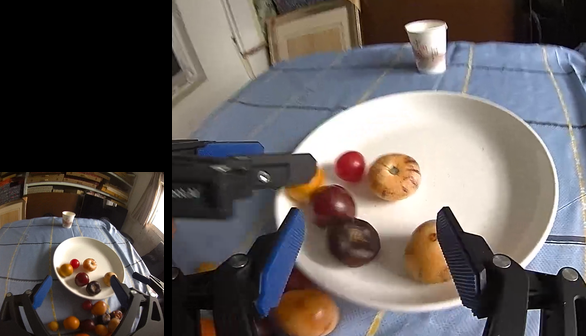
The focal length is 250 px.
Between the paper cup seen at (428, 44) and the white plate seen at (493, 134), the one more in the foreground is the white plate.
From the look of it, the surface at (427, 282) is 15.3 centimeters from the camera.
With the surface at (471, 30) set to zero depth, the surface at (278, 29) sits at 29.0 centimeters.
From the look of it, the dark purple fruit seen at (354, 242) is 17.8 centimeters from the camera.
Depth-wise, of the surface at (393, 2) and the surface at (313, 3), the nearer is the surface at (393, 2).
Along the camera's viewing axis, the surface at (553, 257) is 15.9 centimeters out.
The distance from the camera to the surface at (285, 252) is 9.1 centimeters.
The 3D distance between the paper cup seen at (428, 44) and the surface at (471, 30) comes to 84.8 centimeters.
